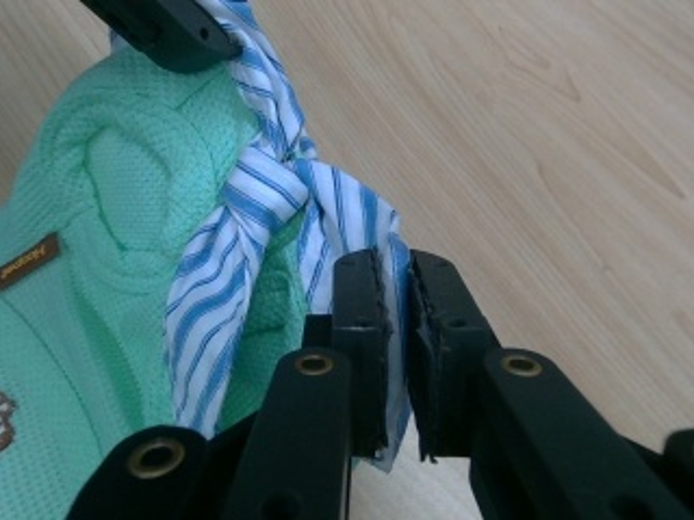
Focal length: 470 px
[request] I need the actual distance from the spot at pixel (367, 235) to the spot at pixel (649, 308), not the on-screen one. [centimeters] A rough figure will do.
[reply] 17
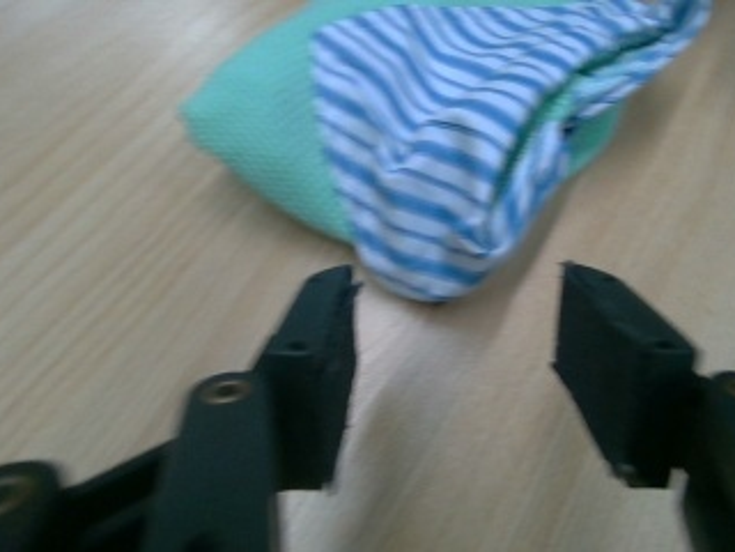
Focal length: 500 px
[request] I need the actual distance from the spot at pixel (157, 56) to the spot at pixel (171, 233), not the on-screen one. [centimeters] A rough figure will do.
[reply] 9
